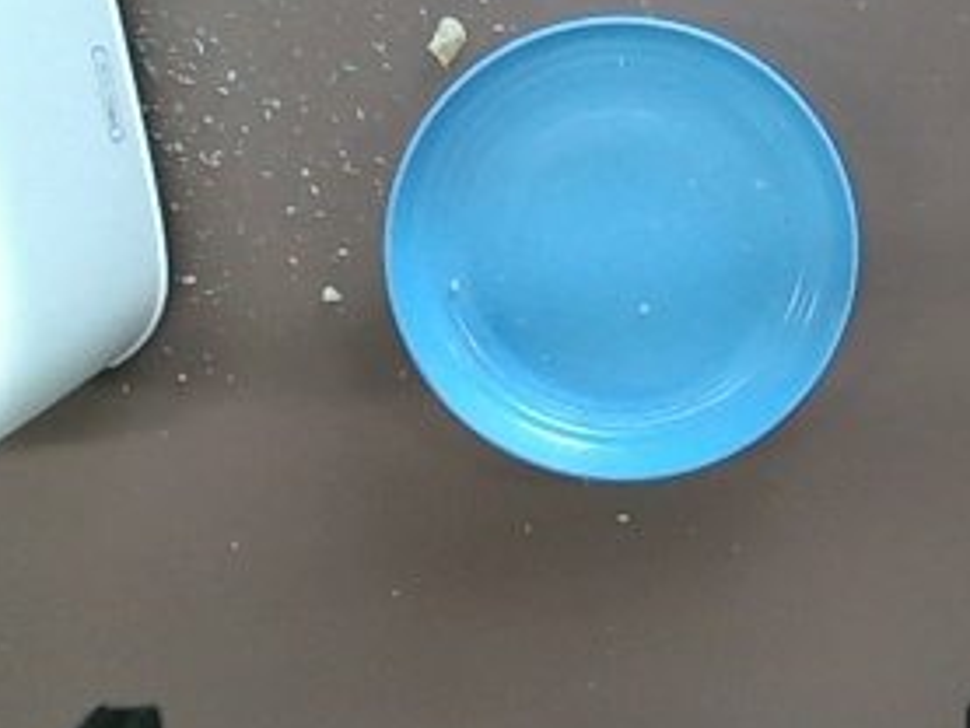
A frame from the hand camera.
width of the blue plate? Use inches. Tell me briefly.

Probably around 7.8 inches.

